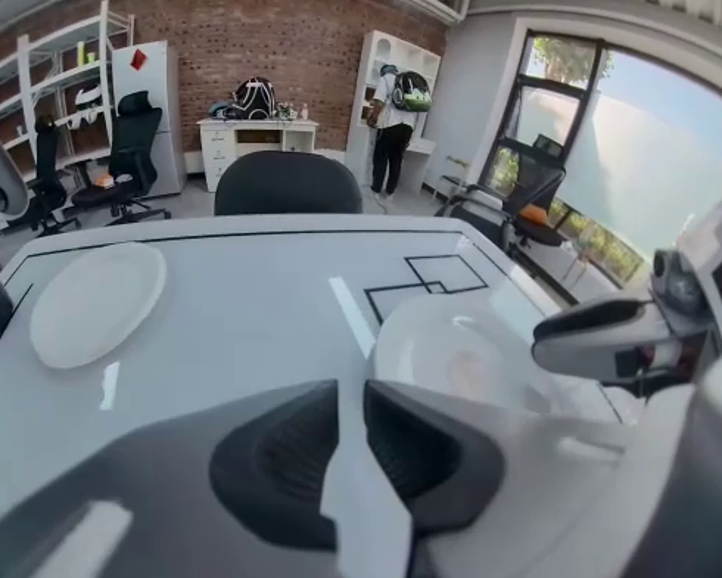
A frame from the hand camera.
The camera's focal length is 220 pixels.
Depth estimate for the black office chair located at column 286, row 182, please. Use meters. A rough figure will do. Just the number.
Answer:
0.6
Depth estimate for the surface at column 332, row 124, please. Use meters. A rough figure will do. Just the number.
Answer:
2.4
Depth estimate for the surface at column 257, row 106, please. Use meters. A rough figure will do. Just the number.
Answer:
1.5
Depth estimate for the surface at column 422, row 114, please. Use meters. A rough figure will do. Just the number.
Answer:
2.5
